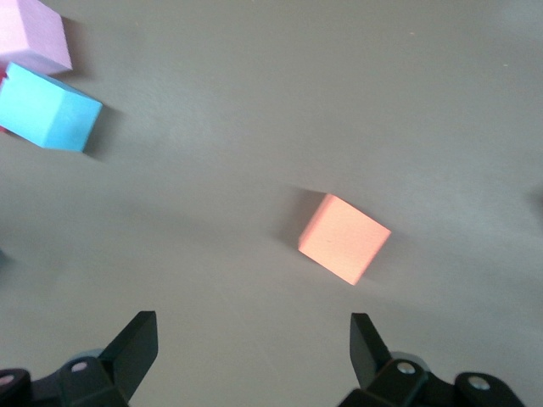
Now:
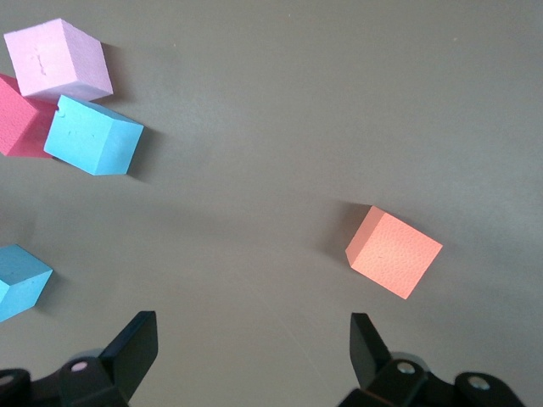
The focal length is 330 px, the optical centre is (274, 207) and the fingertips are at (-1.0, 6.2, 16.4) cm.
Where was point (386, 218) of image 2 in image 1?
[340, 205]
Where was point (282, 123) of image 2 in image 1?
[242, 107]
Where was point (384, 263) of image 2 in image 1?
[332, 247]
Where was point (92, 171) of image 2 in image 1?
[40, 143]
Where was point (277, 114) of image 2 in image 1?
[237, 97]
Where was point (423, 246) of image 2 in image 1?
[372, 232]
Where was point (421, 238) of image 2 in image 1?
[370, 224]
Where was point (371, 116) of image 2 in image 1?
[329, 104]
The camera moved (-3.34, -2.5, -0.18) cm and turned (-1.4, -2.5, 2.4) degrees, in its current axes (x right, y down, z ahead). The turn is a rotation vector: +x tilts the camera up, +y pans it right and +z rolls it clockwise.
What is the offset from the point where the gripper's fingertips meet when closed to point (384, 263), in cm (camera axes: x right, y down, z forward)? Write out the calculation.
In image 1: (332, 247)
Lens distortion: small
Corrected for the turn = (332, 247) rotated by (1.4, 2.5, -2.4) degrees = (348, 236)
Disparity in x = 348 − 384 = -36 px
Pixels from centre = 348 − 274 = 74 px
Depth = (focal length × move right − pixels from centre × move ahead) ÷ disparity = (330 × (-3.34) − 74 × (-0.18)) ÷ (-36) = (-1102.2 − (-13.32)) ÷ (-36) = -1088.88 ÷ (-36) = 30.2 cm
Right of the camera = (x − centre x) × depth ÷ focal length = (384 − 274) × 30.2 ÷ 330 = 10.1 cm
Down from the camera = (y − centre y) × depth ÷ focal length = (263 − 207) × 30.2 ÷ 330 = 5.1 cm
Offset = (right, down, depth) − fingertips = (10.1, 5.1, 30.2) − (-1.0, 6.2, 16.4) = (11.1, -1.1, 13.8) cm
Between the fingers? no
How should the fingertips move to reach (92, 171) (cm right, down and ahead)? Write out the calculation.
In image 1: (40, 143)
Lens distortion: small
Corrected for the turn = (40, 143) rotated by (1.4, 2.5, -2.4) degrees = (57, 146)
Disparity in x = 57 − 92 = -35 px
Pixels from centre = 57 − 274 = -217 px
Depth = (focal length × move right − pixels from centre × move ahead) ÷ disparity = (330 × (-3.34) − (-217) × (-0.18)) ÷ (-35) = (-1102.2 − 39.06) ÷ (-35) = -1141.26 ÷ (-35) = 32.6 cm
Right of the camera ≈ -18.2 cm
Down from the camera ≈ -3.5 cm
Offset = (right, down, depth) − fingertips = (-18.2, -3.5, 32.6) − (-1.0, 6.2, 16.4) = (-17.2, -9.7, 16.2) cm
Between the fingers? no
